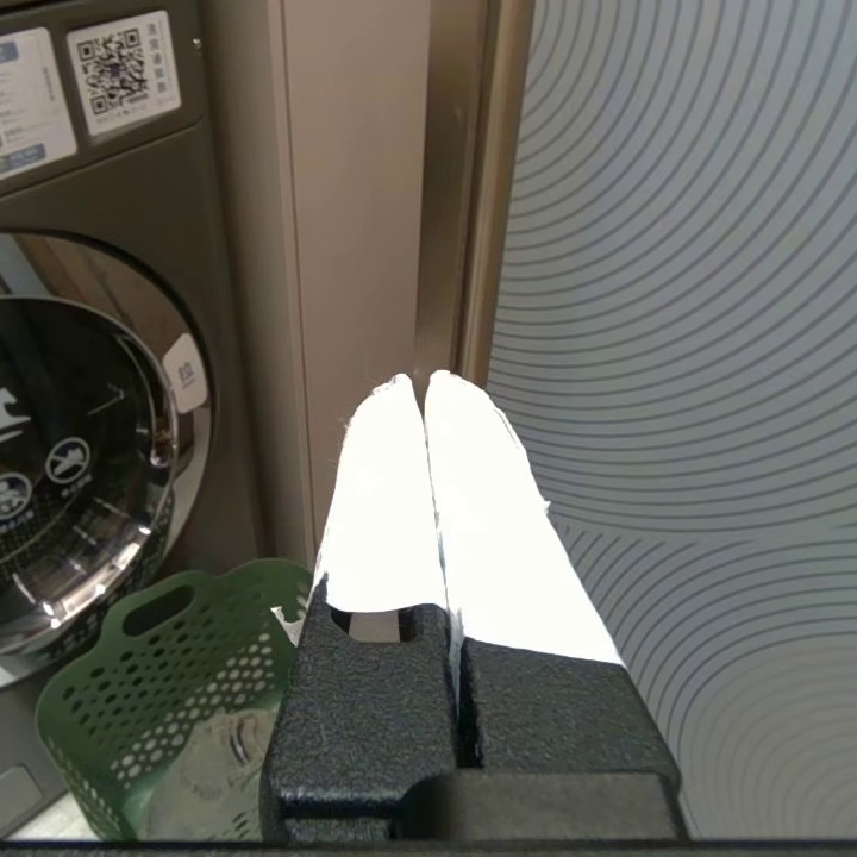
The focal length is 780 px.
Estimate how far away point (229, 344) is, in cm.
92.8
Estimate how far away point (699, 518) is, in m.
0.56
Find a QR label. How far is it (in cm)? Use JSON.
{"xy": [119, 49], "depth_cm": 66.3}
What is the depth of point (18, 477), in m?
0.80
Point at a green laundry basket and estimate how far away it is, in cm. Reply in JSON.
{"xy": [188, 662], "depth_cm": 103.4}
